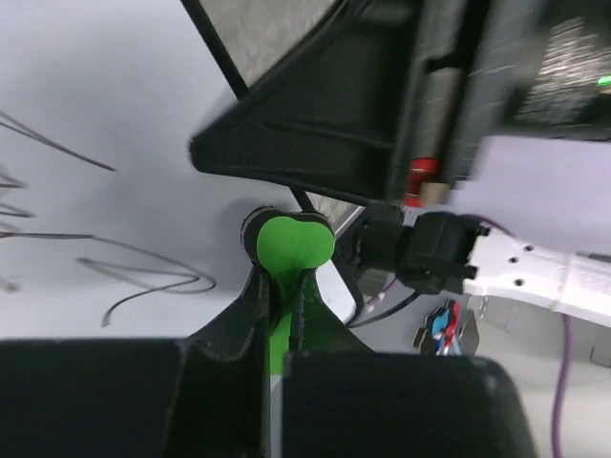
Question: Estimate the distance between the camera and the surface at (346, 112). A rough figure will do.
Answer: 13 centimetres.

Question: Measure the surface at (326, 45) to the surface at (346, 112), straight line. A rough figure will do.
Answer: 2 centimetres.

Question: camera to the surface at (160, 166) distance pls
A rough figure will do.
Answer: 15 centimetres.

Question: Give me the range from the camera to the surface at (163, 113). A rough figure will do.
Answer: 14 centimetres.

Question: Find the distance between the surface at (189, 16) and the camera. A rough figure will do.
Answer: 12 centimetres.

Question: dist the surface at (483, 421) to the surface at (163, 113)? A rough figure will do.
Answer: 14 centimetres.

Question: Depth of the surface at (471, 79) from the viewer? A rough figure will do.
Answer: 10 centimetres.

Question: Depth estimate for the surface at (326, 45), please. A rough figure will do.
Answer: 11 centimetres.

